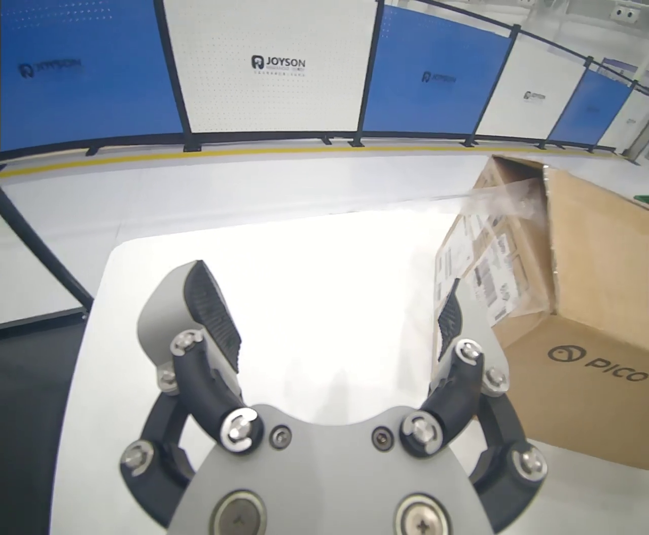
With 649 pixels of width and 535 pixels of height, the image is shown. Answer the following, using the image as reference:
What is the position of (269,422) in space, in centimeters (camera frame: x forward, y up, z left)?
(6.1, -4.0, 1.6)

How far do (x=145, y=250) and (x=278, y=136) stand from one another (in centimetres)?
219.2

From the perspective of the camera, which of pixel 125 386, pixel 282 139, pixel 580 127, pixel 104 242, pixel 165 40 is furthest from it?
pixel 580 127

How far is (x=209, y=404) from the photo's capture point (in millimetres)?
67

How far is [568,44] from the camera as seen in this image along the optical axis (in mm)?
2251

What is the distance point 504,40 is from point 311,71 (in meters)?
1.913

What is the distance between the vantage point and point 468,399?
7.2 centimetres

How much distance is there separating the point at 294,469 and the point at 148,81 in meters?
2.431

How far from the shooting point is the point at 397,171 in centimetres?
209.3

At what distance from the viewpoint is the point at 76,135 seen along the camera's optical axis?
5.384ft

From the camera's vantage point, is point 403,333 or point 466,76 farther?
point 466,76

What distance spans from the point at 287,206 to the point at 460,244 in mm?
1380

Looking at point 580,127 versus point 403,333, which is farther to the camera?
point 580,127

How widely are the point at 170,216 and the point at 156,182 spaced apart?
0.444 m

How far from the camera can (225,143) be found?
2.076 m

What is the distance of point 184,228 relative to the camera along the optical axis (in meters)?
1.316

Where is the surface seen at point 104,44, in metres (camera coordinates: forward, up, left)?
(1.362, 1.424, 1.458)

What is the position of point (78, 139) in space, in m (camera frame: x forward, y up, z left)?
(1.666, 0.960, 1.908)

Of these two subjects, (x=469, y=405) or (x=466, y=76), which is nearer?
(x=469, y=405)

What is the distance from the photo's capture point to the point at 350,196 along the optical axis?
1729mm

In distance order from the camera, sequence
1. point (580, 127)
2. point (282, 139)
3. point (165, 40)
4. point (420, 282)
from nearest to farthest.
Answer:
point (420, 282), point (165, 40), point (282, 139), point (580, 127)

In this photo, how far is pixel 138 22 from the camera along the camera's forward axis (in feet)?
4.445

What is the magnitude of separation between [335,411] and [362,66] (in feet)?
8.305
